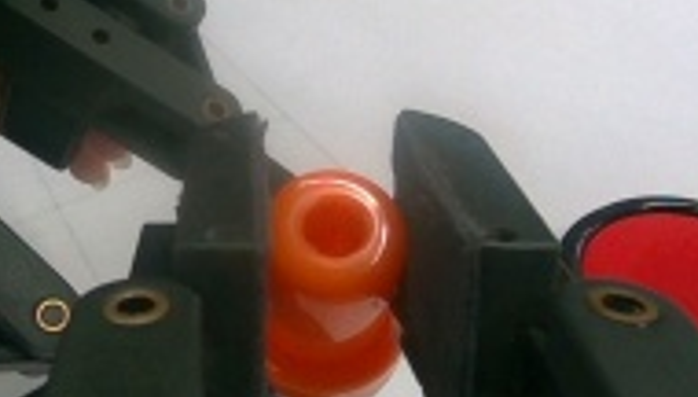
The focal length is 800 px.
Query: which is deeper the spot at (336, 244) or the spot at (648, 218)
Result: The spot at (648, 218)
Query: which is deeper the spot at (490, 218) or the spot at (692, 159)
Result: The spot at (692, 159)
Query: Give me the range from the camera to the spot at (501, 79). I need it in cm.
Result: 32.2 centimeters
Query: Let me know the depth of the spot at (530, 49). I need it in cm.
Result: 33.8 centimeters
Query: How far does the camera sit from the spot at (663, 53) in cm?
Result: 33.4 centimeters
